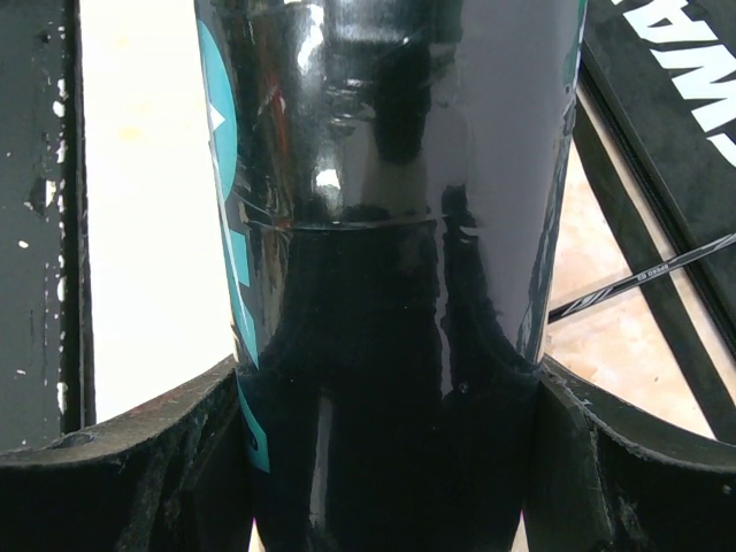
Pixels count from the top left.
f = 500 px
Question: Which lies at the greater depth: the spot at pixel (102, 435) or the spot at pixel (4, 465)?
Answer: spot at pixel (102, 435)

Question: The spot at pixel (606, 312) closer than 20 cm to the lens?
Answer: nope

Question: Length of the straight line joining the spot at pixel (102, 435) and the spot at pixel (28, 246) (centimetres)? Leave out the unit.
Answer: 29

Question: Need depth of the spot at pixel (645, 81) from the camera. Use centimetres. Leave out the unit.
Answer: 32

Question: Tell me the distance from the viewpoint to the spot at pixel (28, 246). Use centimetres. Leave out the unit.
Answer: 32

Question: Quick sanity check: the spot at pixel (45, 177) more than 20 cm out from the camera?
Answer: yep

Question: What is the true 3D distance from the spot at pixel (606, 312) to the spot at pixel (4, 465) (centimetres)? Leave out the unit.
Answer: 30

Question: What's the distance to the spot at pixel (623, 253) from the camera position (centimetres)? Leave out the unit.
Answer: 30

